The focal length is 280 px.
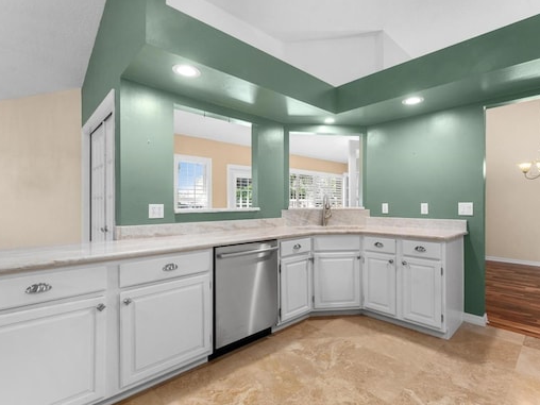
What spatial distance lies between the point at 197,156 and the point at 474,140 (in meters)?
4.93

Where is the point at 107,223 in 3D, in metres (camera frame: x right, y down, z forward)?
(-1.39, 0.19, 2.51)

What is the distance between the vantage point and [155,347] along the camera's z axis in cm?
176

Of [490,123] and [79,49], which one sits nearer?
[79,49]

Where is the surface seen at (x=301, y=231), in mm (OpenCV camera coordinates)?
(336, 299, 2837)

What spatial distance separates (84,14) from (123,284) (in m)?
2.70

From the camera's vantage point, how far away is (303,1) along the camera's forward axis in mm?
2646

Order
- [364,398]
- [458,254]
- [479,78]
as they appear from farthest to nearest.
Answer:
[458,254]
[479,78]
[364,398]

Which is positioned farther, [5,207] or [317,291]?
[5,207]

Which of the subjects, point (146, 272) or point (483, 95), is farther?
point (483, 95)

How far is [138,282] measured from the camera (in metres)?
1.70

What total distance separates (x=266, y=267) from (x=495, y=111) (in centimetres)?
565

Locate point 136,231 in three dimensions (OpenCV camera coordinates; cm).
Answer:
(-105, 23, 229)

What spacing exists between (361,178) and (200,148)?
3.78 meters

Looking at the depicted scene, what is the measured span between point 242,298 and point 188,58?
1772mm

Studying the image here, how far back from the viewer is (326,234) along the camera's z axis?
2.75 m

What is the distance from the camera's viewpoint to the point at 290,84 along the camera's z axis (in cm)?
254

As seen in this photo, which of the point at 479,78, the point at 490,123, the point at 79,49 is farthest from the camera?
the point at 490,123

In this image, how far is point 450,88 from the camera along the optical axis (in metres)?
2.27

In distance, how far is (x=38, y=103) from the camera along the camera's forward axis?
12.3 ft

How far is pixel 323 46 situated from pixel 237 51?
169 cm

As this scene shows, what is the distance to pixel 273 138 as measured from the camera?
3.27 metres

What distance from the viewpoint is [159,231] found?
94.5 inches
